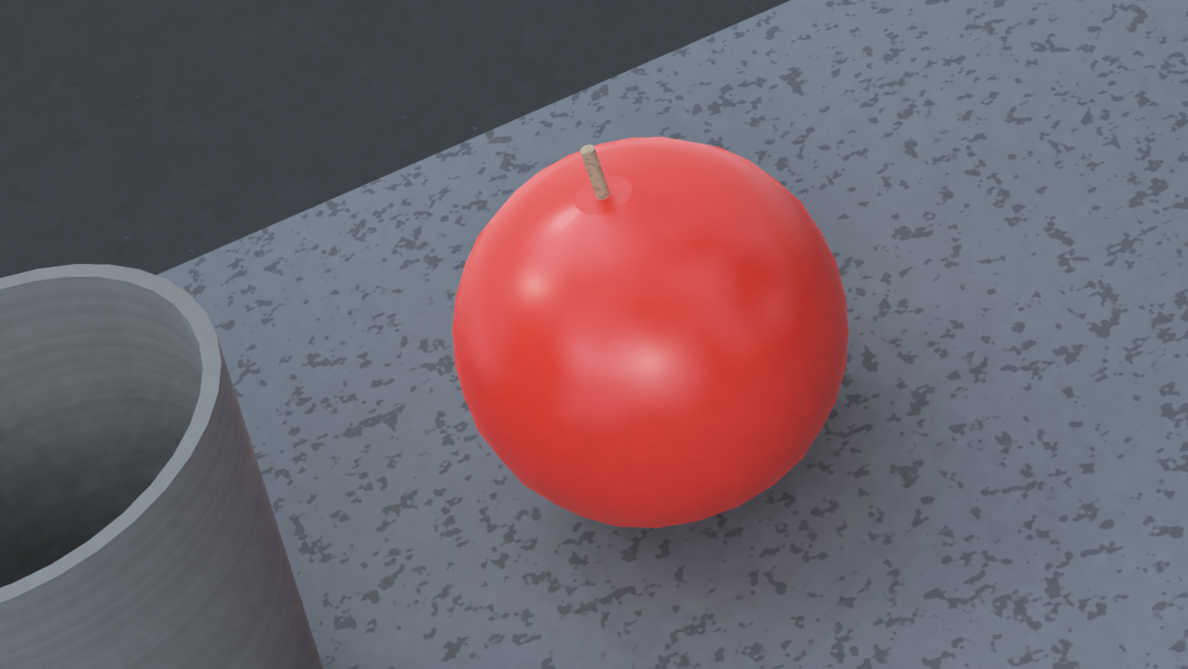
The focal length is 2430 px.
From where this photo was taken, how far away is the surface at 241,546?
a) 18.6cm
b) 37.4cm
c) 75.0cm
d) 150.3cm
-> b)
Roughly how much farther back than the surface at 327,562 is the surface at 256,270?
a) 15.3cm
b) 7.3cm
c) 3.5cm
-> b)
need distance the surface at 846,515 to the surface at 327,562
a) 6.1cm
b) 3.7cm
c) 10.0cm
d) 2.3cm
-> c)
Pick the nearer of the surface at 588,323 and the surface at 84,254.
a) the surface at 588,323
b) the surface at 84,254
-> a)
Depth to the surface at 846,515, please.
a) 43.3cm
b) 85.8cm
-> a)
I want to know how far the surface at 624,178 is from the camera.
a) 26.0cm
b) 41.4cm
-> b)
